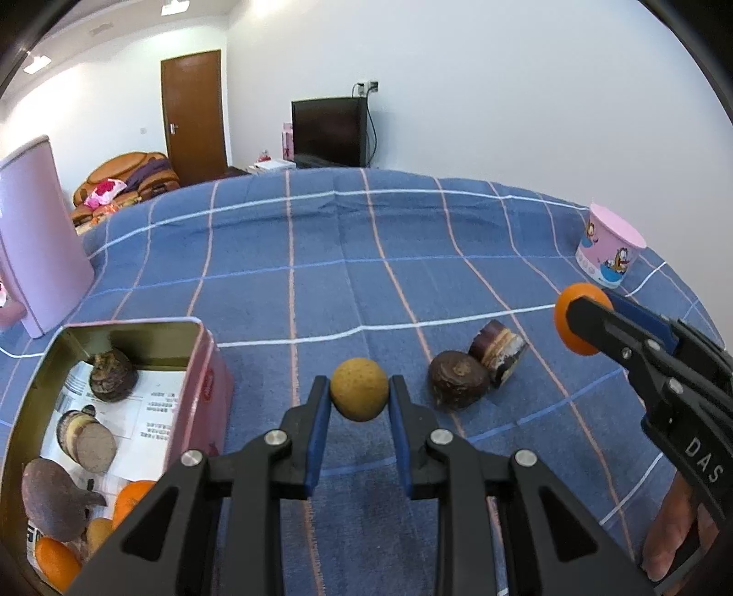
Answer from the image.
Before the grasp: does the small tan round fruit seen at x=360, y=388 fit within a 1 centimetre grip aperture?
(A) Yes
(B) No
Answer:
(B)
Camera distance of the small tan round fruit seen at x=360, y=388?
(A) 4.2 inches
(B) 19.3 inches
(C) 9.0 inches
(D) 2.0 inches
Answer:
(A)
